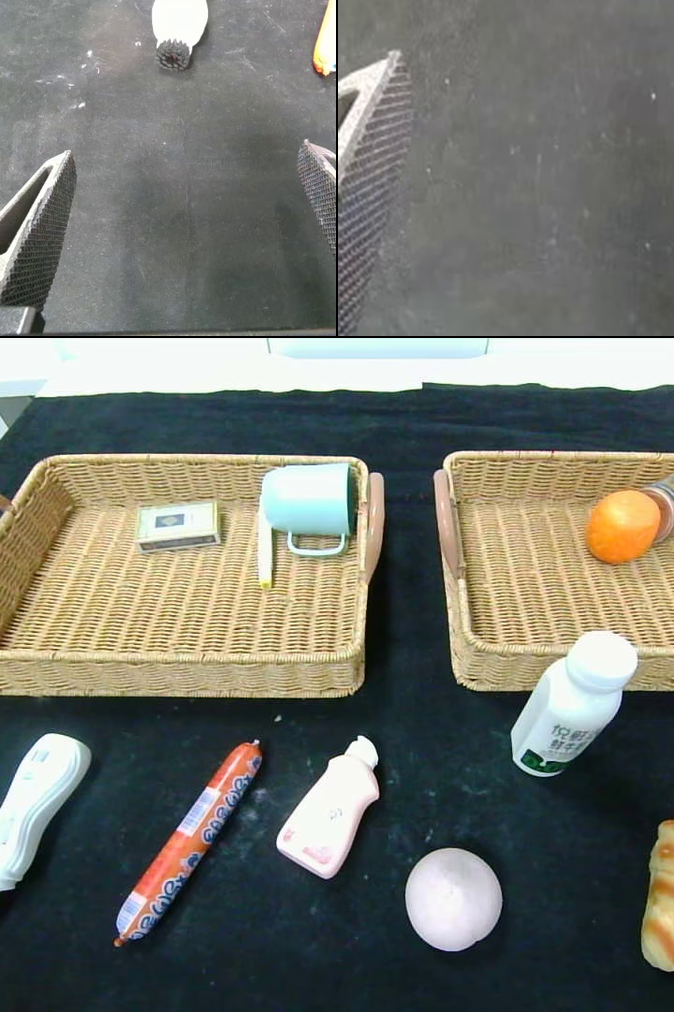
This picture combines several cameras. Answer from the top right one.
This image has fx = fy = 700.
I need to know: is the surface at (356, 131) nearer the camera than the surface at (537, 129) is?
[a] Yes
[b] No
a

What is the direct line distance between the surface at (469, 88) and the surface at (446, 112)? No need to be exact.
1 cm

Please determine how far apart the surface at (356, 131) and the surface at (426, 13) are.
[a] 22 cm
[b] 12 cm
b

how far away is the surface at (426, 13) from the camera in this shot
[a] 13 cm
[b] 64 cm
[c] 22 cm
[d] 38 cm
c

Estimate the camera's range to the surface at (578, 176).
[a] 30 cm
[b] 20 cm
b

